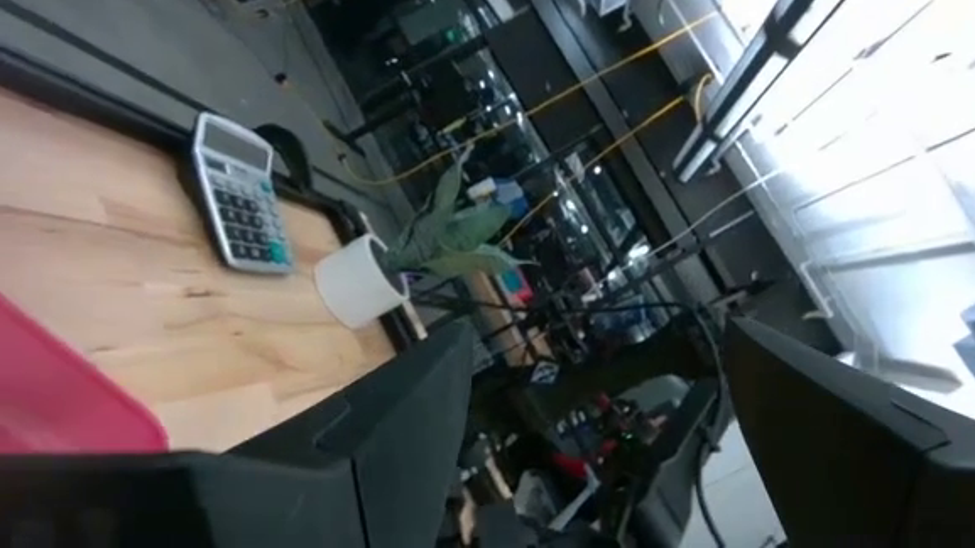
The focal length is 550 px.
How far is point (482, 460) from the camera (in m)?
0.788
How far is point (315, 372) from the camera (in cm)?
53.2
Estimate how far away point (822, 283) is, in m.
4.608
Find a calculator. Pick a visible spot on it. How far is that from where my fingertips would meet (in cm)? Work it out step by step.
Where the fingertips would meet: at (595, 345), depth ~ 11.0 cm
Calculator: at (232, 153), depth ~ 53.9 cm
Ahead = object depth - fingertip depth = 53.9 - 11.0 = 42.9 cm
Right of the fingertips ~ -32.0 cm
Down from the fingertips ~ -11.5 cm
Distance = sqrt(ahead**2 + right**2 + down**2) = sqrt(42.9**2 + (-32.0)**2 + (-11.5)**2) = 54.7 cm
